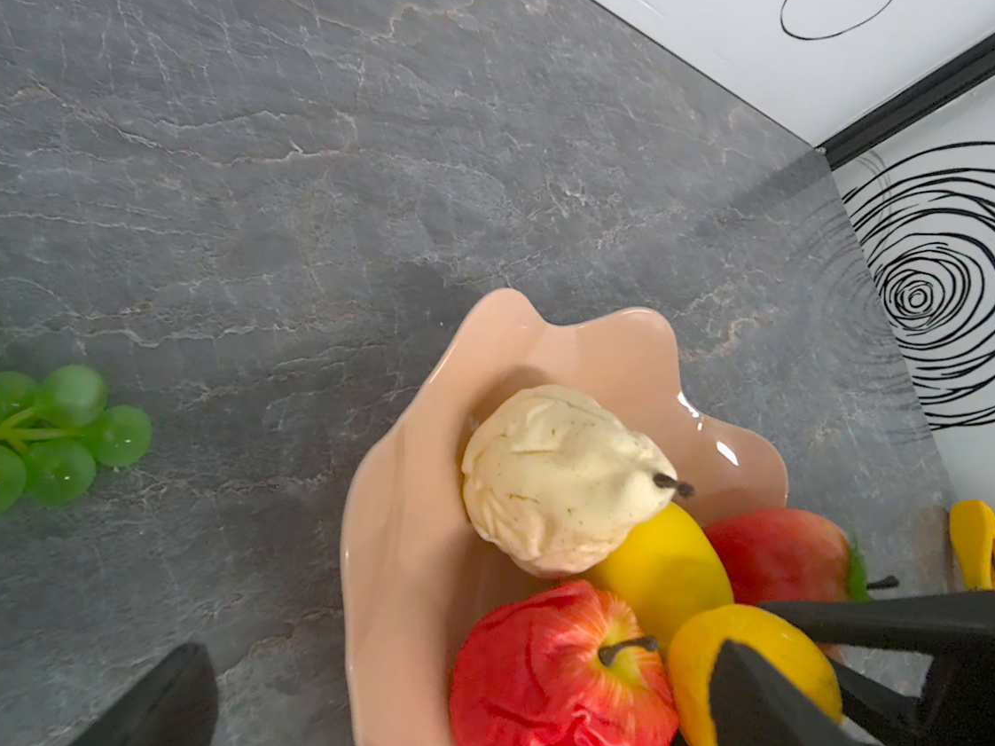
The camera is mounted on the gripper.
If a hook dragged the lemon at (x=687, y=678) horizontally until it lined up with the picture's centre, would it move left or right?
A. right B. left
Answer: B.
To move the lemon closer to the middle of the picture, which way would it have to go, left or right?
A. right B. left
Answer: B.
